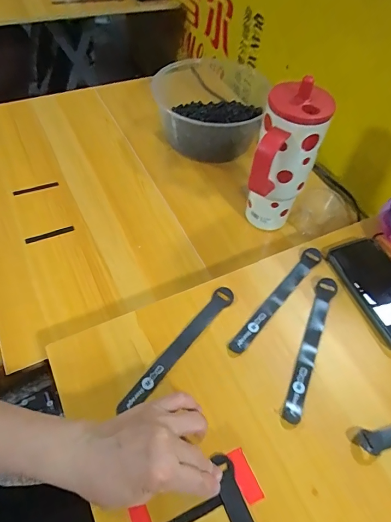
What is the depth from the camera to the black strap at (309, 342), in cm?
45.0
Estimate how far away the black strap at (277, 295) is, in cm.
49.1
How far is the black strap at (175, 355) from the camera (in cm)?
44.4
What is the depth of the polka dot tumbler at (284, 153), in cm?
52.9
